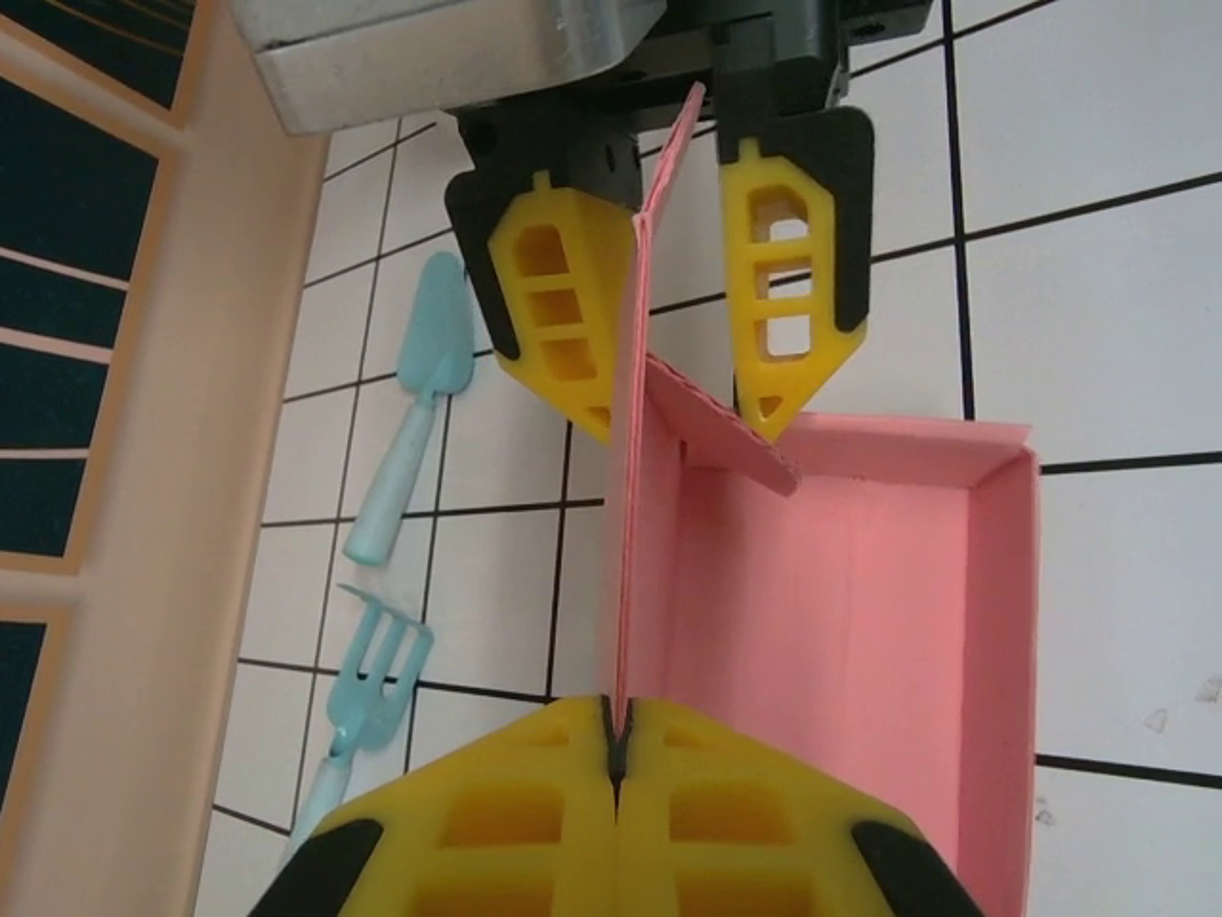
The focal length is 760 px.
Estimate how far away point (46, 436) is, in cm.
50.2
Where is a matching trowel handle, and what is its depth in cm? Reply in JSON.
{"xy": [371, 539], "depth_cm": 44.7}
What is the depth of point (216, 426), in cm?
59.0
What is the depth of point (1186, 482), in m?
0.244
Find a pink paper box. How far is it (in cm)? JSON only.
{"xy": [825, 587], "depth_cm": 25.5}
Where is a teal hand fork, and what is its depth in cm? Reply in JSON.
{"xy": [367, 715], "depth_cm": 44.5}
